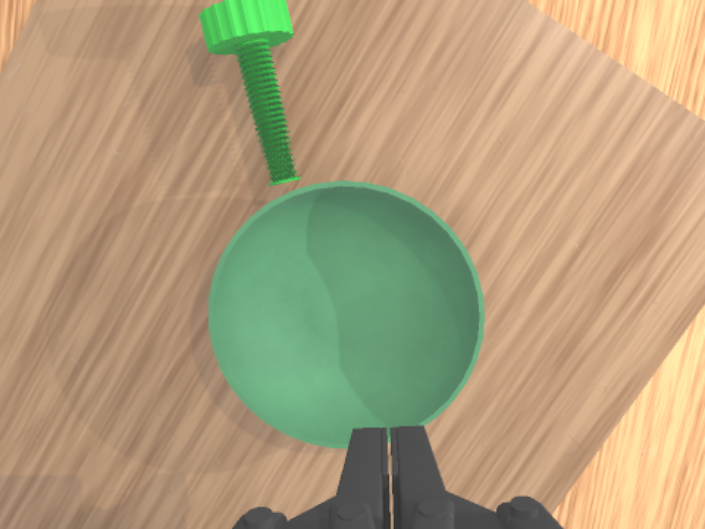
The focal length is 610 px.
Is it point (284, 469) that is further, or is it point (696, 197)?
point (284, 469)

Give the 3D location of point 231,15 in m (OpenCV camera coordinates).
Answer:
(-0.062, -0.128, 0.318)

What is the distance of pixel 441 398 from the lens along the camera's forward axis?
1.171ft

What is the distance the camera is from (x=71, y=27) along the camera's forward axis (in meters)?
0.37

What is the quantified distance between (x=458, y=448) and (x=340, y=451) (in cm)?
8.0

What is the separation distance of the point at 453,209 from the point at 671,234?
13.8cm

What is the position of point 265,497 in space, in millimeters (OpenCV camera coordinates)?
(-59, 158, 419)

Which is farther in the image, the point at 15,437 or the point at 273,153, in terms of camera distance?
the point at 15,437

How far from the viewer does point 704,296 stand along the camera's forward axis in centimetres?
37.7

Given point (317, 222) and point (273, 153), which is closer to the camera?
point (273, 153)

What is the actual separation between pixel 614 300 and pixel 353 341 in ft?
0.55

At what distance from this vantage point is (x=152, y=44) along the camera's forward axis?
370 millimetres

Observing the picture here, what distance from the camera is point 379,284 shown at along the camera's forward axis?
384mm

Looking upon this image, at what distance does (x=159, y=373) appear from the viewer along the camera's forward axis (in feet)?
1.34

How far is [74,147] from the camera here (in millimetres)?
384

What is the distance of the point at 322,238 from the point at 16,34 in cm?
21.7

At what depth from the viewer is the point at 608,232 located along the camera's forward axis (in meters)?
0.37
